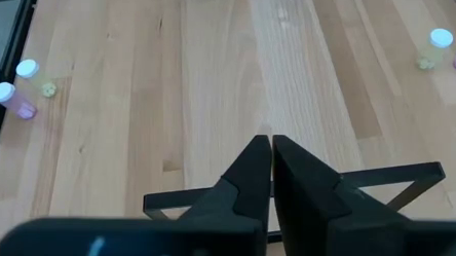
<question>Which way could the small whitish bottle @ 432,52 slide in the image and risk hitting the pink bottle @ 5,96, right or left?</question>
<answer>left</answer>
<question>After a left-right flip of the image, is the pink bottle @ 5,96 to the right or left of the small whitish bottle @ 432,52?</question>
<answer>right</answer>
